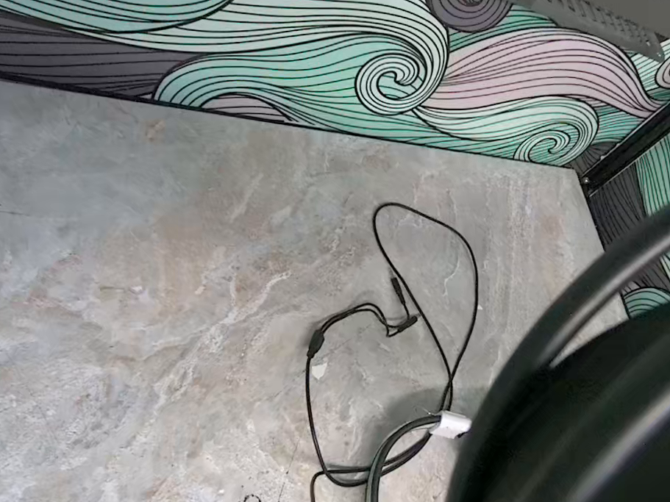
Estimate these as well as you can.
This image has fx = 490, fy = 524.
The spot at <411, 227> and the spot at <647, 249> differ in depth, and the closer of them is the spot at <647, 249>.
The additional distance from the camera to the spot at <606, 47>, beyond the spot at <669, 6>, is twenty-six centimetres.
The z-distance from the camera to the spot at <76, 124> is sixty centimetres.
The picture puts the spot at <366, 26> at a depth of sixty-one centimetres.
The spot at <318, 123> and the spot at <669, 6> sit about forty-five centimetres from each other.
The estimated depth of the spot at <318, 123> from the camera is seventy-three centimetres.
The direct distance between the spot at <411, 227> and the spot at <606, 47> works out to thirty-seven centimetres.
